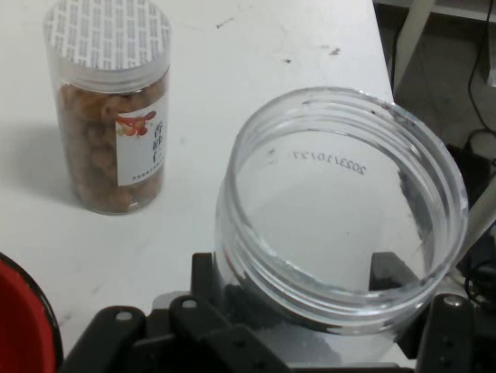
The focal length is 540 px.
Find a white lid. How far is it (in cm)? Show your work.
Location: (109, 45)
Endpoints: (47, 46), (169, 46)
Apparent span = 169 - 47 = 122 px
Real span ≈ 5.9 cm
Distance from the camera = focal length * real span / apparent span = 540 * 5.9 / 122 = 26.1 cm
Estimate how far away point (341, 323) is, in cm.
14.3
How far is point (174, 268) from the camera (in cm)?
33.6
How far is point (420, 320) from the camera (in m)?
0.15
